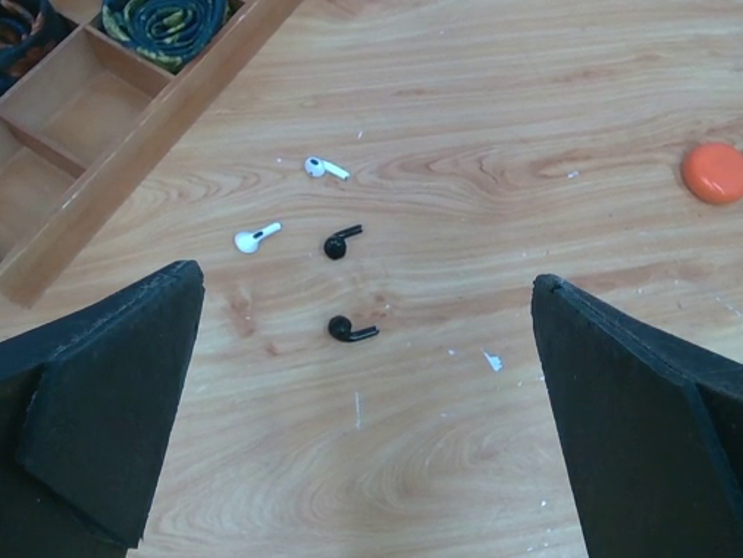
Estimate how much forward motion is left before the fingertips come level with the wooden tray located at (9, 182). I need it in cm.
18 cm

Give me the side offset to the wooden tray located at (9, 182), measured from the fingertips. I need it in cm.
left 25 cm

